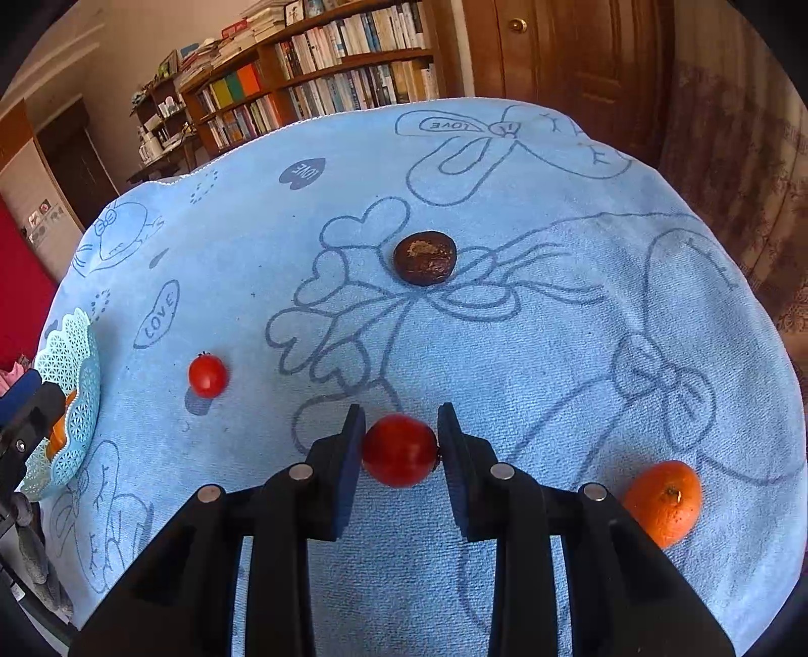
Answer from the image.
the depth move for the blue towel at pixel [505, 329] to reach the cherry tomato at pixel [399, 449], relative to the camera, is closer
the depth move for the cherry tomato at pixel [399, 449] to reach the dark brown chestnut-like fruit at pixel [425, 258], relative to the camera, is farther
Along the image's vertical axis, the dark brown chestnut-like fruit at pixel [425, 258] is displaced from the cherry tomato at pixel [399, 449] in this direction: up.
